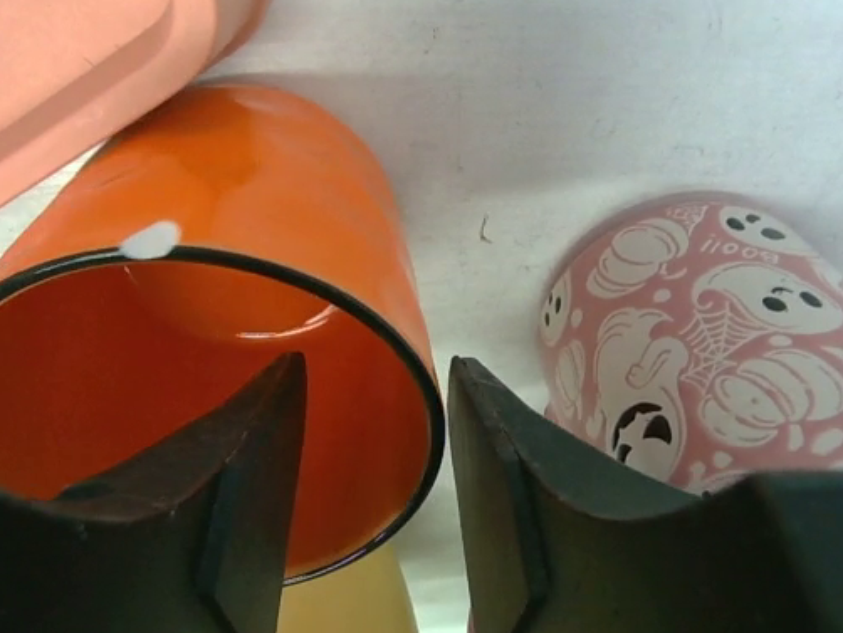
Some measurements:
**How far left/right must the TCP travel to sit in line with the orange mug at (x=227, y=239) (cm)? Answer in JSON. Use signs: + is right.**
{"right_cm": -2.1}

